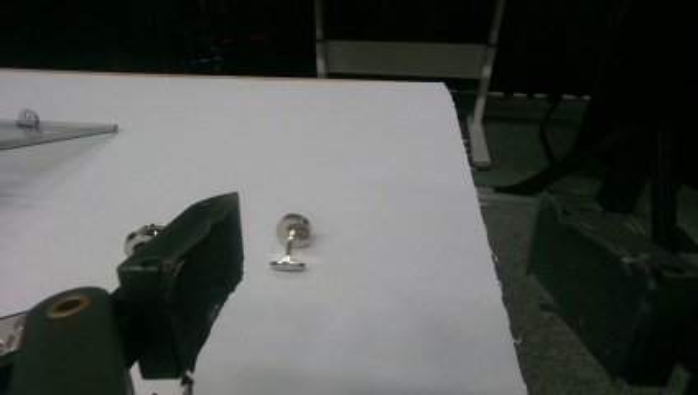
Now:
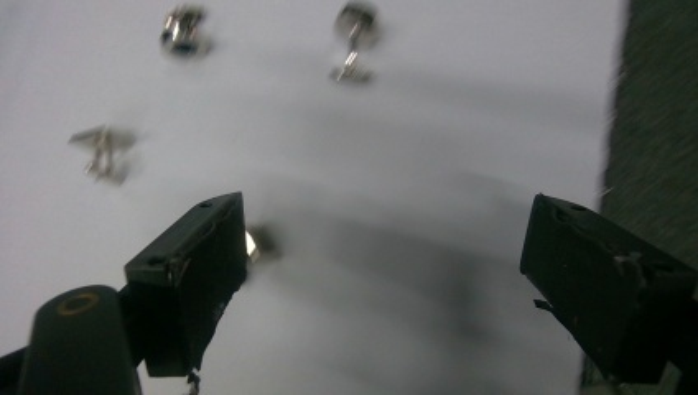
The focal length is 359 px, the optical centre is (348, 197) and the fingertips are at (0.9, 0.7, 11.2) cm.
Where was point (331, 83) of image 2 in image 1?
[270, 272]
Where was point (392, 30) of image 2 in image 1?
[322, 236]
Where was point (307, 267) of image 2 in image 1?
out of view
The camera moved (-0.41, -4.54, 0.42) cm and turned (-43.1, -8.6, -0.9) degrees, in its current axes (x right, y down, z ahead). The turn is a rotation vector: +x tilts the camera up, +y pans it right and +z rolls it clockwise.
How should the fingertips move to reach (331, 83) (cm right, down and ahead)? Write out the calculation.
In image 1: (270, 272)
Lens distortion: small
Corrected for the turn = (270, 272) rotated by (43.1, 8.6, 0.9) degrees = (322, -21)
Shift in y = -21 - 83 = -104 px
Pixels from centre = -21 - 197 = -218 px
Depth = (focal length * move down - pixels from centre * move ahead) / shift = (359 * (-4.54) - (-218) * 0.42) / (-104) = (-1629.86 - (-91.56)) / (-104) = -1538.3 / (-104) = 14.8 cm
Right of the camera = (x - centre x) * depth / focal length = (331 - 348) * 14.8 / 359 = -0.7 cm
Down from the camera = (y - centre y) * depth / focal length = (83 - 197) * 14.8 / 359 = -4.7 cm
From the fingertips = (right, down, depth) - fingertips = (-0.7, -4.7, 14.8) - (0.9, 0.7, 11.2) = (-1.6, -5.4, 3.6) cm
Would closing now pinch that exact spot? no
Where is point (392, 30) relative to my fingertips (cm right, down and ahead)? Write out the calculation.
In image 1: (322, 236)
Lens distortion: small
Corrected for the turn = (322, 236) rotated by (43.1, 8.6, 0.9) degrees = (381, -73)
Shift in y = -73 - 30 = -103 px
Pixels from centre = -73 - 197 = -270 px
Depth = (focal length * move down - pixels from centre * move ahead) / shift = (359 * (-4.54) - (-270) * 0.42) / (-103) = (-1629.86 - (-113.4)) / (-103) = -1516.46 / (-103) = 14.7 cm
Right of the camera = (x - centre x) * depth / focal length = (392 - 348) * 14.7 / 359 = 1.8 cm
Down from the camera = (y - centre y) * depth / focal length = (30 - 197) * 14.7 / 359 = -6.8 cm
From the fingertips = (right, down, depth) - fingertips = (1.8, -6.8, 14.7) - (0.9, 0.7, 11.2) = (0.9, -7.5, 3.5) cm
Would closing now pinch that exact spot? no
